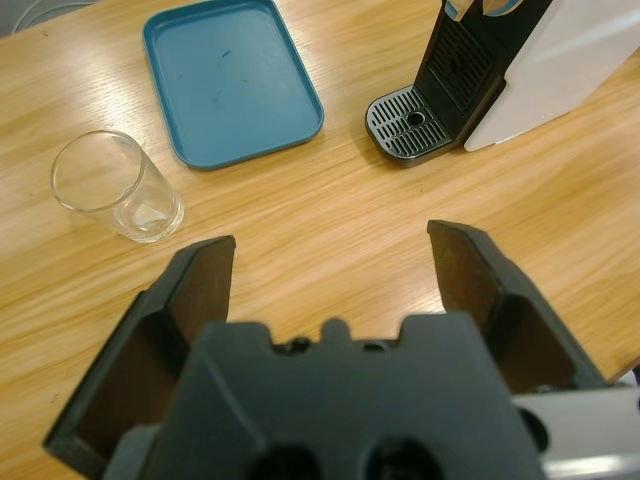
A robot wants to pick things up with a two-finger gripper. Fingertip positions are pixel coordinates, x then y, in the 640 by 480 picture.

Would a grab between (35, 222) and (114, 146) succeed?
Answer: No

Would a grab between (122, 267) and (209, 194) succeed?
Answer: No

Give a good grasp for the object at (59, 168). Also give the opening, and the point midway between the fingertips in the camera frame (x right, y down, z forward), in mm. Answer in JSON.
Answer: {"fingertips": [[65, 216], [147, 144]], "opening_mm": 90, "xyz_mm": [-187, -69, 252]}

